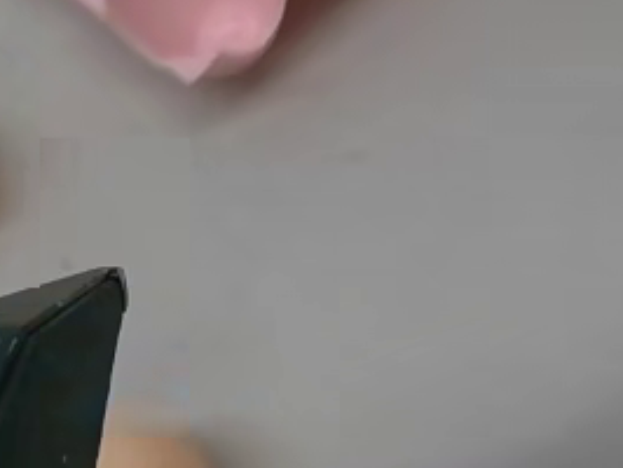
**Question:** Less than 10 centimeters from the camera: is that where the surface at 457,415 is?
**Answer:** no

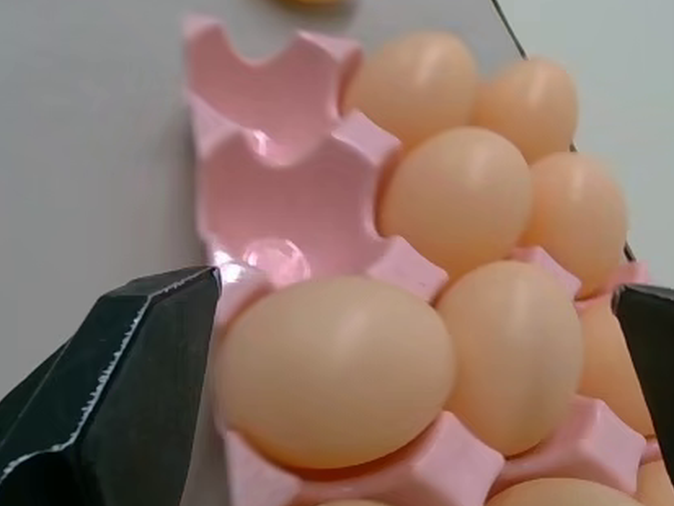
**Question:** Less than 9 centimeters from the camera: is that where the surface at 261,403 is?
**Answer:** no

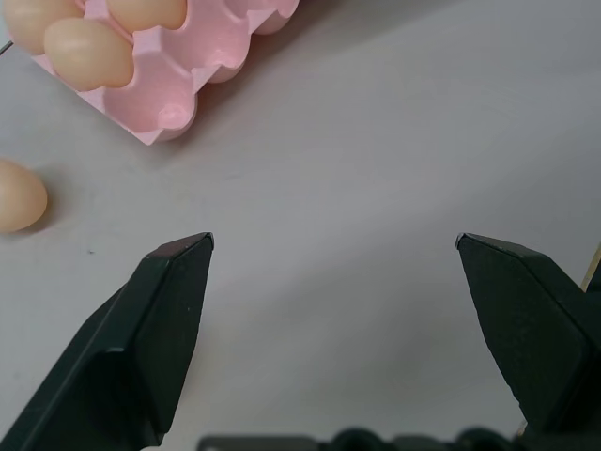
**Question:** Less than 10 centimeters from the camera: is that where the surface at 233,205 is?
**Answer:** no

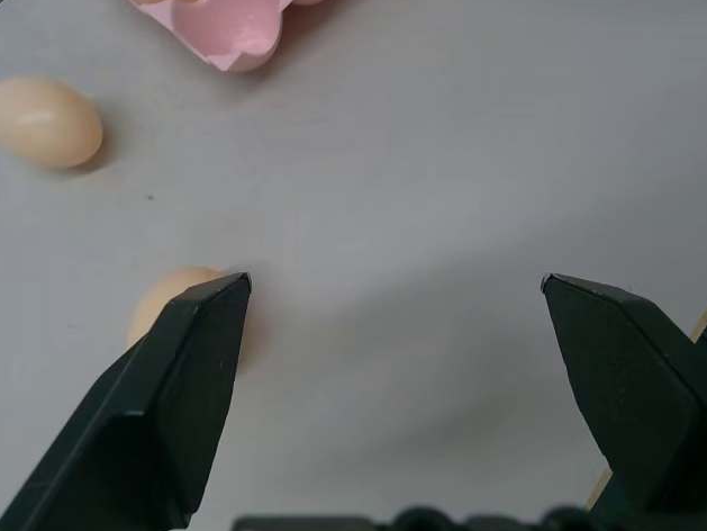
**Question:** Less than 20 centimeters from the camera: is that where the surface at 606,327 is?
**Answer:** yes

